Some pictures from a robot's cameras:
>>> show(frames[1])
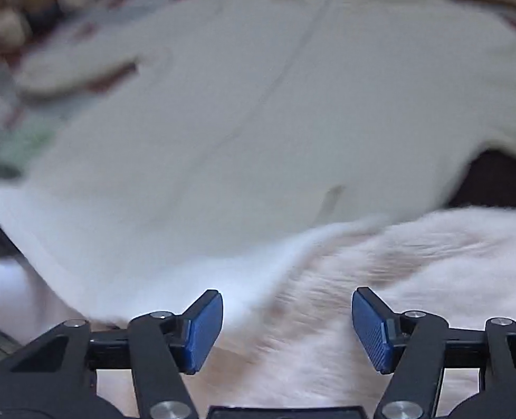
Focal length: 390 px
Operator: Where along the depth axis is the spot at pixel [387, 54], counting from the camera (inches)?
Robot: about 19.0 in
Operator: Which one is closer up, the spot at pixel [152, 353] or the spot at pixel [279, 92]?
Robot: the spot at pixel [152, 353]
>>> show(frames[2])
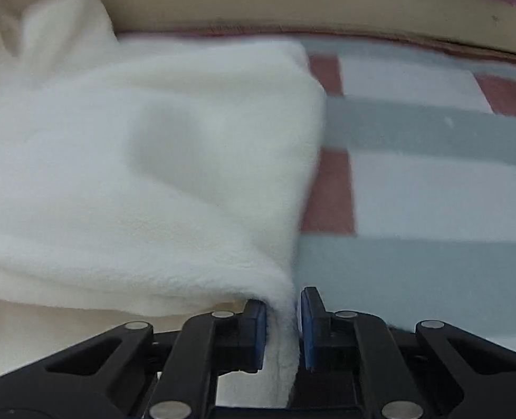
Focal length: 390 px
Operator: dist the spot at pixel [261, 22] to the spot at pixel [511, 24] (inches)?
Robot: about 10.3 in
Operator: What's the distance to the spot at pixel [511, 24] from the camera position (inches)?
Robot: about 12.4 in
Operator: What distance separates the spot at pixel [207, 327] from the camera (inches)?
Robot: about 3.5 in
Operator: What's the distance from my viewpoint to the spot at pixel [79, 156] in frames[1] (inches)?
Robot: about 20.7 in
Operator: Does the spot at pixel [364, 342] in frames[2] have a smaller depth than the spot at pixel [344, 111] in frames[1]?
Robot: yes
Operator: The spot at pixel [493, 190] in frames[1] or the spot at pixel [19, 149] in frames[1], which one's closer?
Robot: the spot at pixel [493, 190] in frames[1]
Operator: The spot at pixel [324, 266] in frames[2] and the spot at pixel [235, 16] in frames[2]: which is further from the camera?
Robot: the spot at pixel [235, 16] in frames[2]
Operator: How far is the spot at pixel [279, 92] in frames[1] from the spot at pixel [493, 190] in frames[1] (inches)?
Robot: about 11.4 in
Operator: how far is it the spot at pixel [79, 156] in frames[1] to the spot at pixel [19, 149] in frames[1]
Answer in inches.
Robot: about 8.8 in
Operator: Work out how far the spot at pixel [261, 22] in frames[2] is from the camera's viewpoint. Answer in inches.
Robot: about 14.0 in
